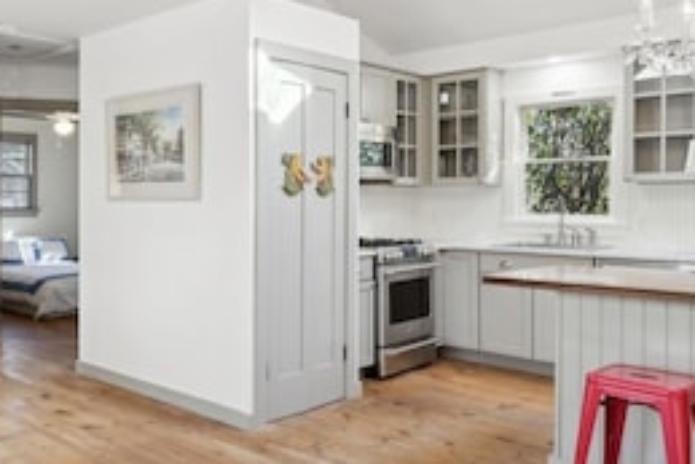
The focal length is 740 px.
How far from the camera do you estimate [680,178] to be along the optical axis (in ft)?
18.1

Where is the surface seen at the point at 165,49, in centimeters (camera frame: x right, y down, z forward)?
(-114, -114, 440)

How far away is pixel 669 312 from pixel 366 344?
2276mm

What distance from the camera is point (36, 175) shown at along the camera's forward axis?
8.84 metres

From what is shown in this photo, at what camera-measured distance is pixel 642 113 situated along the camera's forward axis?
18.9 feet

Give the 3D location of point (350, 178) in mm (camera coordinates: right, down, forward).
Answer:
(-28, -344, 4774)

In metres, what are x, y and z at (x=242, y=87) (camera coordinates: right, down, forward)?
(-0.59, -0.80, 4.02)

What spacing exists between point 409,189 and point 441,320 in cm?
126

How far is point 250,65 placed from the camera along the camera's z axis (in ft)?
13.2

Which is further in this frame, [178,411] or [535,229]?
[535,229]

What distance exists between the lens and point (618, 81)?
602 centimetres

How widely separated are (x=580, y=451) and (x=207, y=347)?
6.64 ft

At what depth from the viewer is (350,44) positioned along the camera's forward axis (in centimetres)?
482

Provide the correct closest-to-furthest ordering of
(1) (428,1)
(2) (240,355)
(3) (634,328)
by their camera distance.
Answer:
(3) (634,328) → (2) (240,355) → (1) (428,1)

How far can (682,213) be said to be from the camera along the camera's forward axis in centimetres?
580

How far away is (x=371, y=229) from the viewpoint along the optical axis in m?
6.45

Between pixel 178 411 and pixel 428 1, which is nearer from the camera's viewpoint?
pixel 178 411

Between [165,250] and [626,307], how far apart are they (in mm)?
2426

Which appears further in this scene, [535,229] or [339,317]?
[535,229]

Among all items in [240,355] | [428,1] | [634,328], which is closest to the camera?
[634,328]

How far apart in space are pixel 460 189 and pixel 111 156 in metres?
3.10

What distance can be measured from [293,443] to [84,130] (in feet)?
8.48

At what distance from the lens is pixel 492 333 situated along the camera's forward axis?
5870 mm
